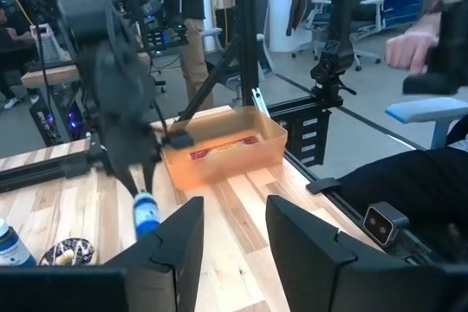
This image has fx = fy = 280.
<question>how far left or right do the fingers have to go to be in line with the chocolate doughnut at (x=73, y=252)
(in cm)</question>
<answer>It comes to 22.4 cm to the left.</answer>
<question>State the lateral offset of the small bottle at (x=5, y=243) with respect to the gripper tips. (in cm)</question>
<answer>About 30.8 cm to the left.</answer>
<question>What is the projected distance from the fingertips to the small bottle at (x=5, y=243) along the approach direction, in cm?</question>
<answer>23.6 cm or so.</answer>
